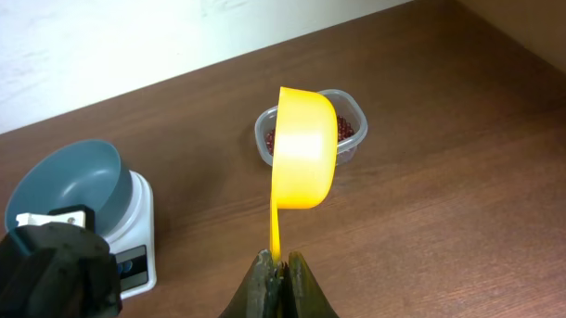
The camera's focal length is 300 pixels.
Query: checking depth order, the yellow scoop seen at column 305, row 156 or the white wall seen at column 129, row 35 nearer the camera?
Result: yellow scoop
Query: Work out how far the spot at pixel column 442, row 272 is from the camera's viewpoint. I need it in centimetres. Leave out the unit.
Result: 36.7
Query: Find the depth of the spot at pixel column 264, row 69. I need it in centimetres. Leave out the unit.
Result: 67.1
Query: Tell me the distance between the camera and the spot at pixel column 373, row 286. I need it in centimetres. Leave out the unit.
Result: 37.1
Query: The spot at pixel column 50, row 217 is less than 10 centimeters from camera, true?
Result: No.
